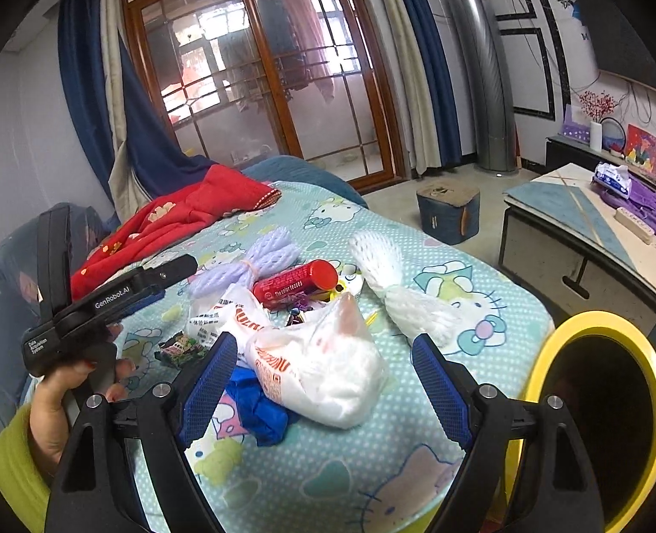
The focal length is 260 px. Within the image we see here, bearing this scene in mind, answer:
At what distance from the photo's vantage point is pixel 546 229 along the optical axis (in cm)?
52.4

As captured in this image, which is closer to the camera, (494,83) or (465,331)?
(465,331)

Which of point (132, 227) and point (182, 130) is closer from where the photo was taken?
point (132, 227)

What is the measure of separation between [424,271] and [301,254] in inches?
6.60

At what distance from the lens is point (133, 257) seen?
47.6 cm

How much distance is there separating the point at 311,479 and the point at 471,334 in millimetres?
157

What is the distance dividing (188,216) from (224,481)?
1.753 ft

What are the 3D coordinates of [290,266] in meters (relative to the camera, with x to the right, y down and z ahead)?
(-0.048, -0.001, 0.327)

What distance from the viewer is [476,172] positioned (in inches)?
74.14

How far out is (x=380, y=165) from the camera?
2.086 m

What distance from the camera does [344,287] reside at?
241 mm

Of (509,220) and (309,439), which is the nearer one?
(309,439)

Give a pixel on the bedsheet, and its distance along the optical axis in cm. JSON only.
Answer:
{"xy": [327, 479], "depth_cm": 12.0}

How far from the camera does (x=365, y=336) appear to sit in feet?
0.434

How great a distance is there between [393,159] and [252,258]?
2.068 m

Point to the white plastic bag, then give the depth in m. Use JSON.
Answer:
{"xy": [322, 372], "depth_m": 0.122}

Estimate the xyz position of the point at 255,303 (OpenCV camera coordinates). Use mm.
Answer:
(-55, 28, 193)

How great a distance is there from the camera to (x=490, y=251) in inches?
42.87

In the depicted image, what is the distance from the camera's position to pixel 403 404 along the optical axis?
15.1 centimetres
